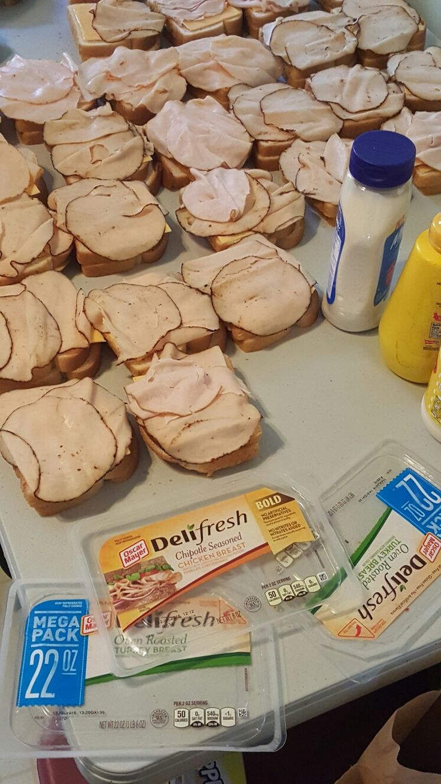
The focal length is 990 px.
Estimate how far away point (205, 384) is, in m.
0.94
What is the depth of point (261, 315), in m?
1.01
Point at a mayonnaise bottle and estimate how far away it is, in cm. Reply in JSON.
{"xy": [369, 229], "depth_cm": 93.8}
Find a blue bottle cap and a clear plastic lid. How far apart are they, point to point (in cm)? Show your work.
Blue bottle cap: pixel (382, 159), depth ≈ 89.4 cm
Clear plastic lid: pixel (208, 567), depth ≈ 84.9 cm
Gap across the image ≈ 39.3 cm
Depth gap = 89.4 − 84.9 = 4.5 cm
Straight-line distance = √(gap across the image² + depth gap²) = √(39.3² + 4.5²) = 39.6 cm
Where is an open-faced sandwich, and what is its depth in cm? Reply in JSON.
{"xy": [153, 319], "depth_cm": 99.7}
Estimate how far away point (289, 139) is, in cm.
122.5
